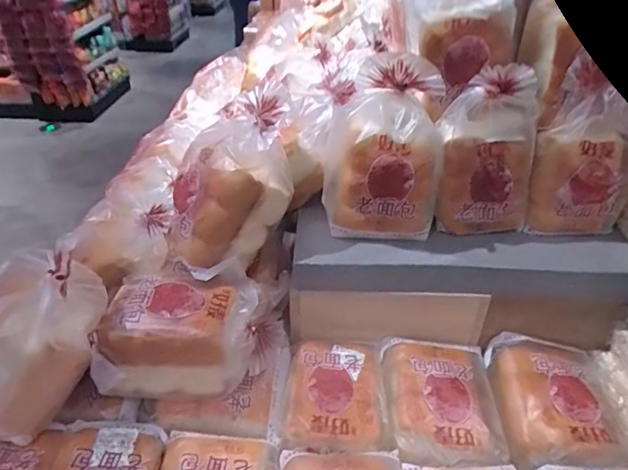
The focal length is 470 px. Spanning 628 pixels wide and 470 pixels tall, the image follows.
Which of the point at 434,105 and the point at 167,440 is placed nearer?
the point at 167,440

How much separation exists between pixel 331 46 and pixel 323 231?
0.438 metres

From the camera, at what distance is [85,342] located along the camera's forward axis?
546mm

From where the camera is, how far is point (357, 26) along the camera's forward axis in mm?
1008

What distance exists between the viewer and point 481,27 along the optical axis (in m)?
0.632

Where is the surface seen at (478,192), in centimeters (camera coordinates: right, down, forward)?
(24.3, -6.4, 69.1)

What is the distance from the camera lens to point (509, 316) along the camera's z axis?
0.721 metres

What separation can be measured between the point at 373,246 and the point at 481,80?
0.276 m

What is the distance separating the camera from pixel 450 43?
652 millimetres

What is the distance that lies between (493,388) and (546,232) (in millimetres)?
257

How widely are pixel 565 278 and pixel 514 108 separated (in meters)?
0.258

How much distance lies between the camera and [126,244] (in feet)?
2.037

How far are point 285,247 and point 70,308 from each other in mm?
309

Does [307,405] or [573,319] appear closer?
[307,405]

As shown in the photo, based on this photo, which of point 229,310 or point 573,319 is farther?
point 573,319

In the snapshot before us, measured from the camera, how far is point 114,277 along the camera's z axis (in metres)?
0.666

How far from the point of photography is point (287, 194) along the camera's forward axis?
26.35 inches

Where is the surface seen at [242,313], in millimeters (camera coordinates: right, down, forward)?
(-97, 105, 629)

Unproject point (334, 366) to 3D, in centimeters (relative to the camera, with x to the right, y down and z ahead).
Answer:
(3.1, 19.3, 68.3)

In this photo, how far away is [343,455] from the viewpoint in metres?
0.574

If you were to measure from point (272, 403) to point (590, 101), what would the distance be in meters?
0.606
